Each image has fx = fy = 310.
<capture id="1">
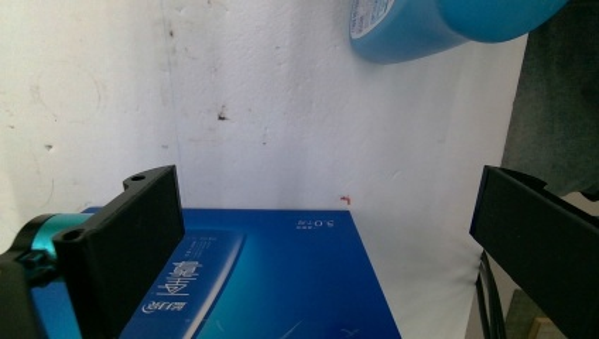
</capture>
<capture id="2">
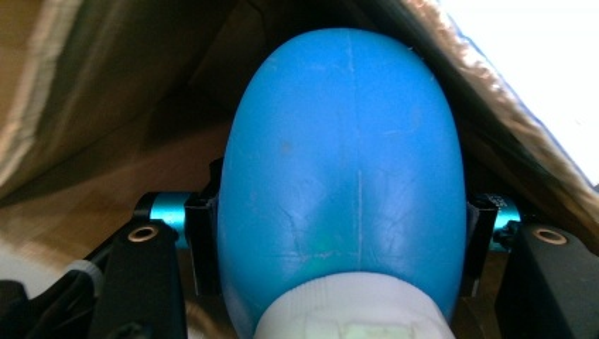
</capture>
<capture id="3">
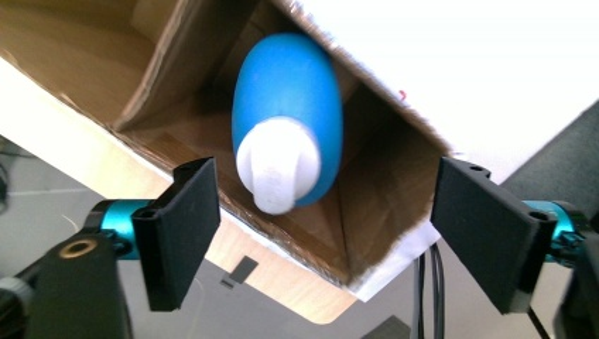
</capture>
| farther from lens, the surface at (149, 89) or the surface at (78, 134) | The surface at (78, 134) |
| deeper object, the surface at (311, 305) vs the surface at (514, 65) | The surface at (311, 305) |
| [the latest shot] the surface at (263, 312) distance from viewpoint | 52.6 centimeters |
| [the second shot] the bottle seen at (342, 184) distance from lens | 6.3 centimeters |
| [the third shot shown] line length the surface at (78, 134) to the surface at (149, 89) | 28.1 centimeters |
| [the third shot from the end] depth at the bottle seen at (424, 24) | 12.2 centimeters |
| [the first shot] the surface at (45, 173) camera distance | 27.2 centimeters |
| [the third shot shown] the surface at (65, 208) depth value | 44.4 centimeters |
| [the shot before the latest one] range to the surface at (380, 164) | 6.3 centimeters |
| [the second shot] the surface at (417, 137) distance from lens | 6.6 centimeters |
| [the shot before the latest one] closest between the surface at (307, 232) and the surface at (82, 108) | The surface at (307, 232) |
